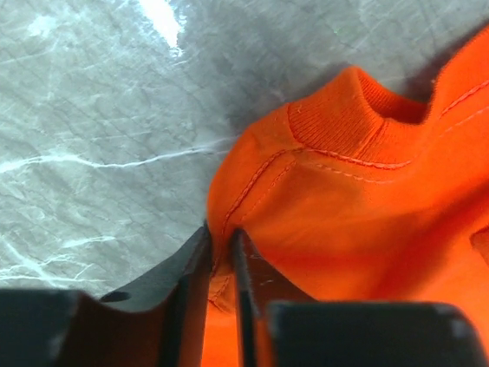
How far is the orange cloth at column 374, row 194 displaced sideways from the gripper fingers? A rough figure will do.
right by 56mm

